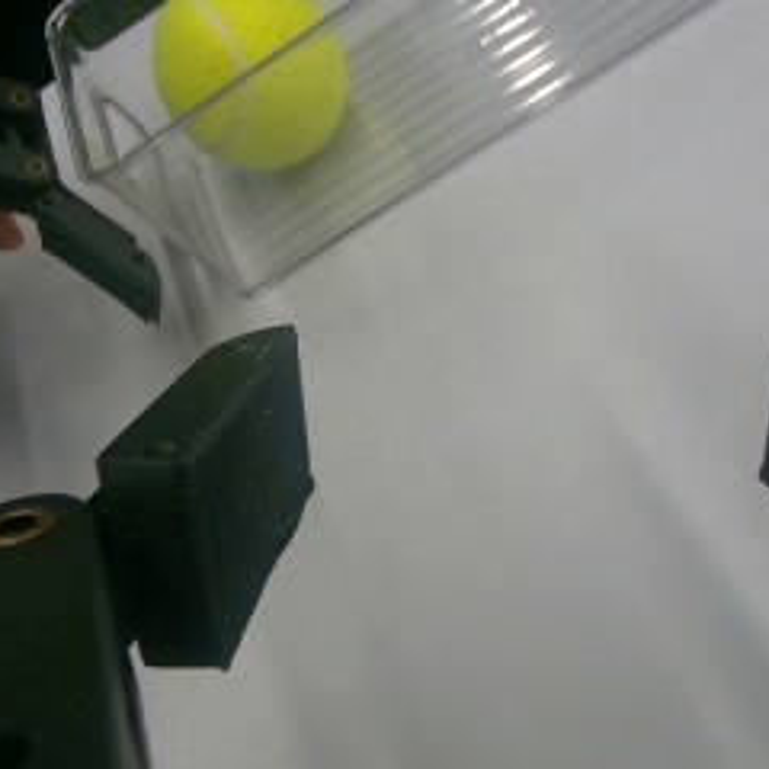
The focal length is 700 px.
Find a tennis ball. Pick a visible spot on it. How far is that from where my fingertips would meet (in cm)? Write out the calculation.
Where the fingertips would meet: pixel (544, 424), depth ≈ 11.2 cm
Tennis ball: pixel (270, 120), depth ≈ 23.9 cm
Forward = object depth − fingertip depth = 23.9 − 11.2 = 12.7 cm
Right of the fingertips ≈ -8.4 cm
Down from the fingertips ≈ -9.7 cm
Straight-line distance = √(forward² + right² + down²) = √(12.7² + (-8.4)² + (-9.7)²) = 18.1 cm
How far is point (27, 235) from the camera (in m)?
0.325
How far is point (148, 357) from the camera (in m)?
0.268
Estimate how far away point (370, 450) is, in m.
0.219
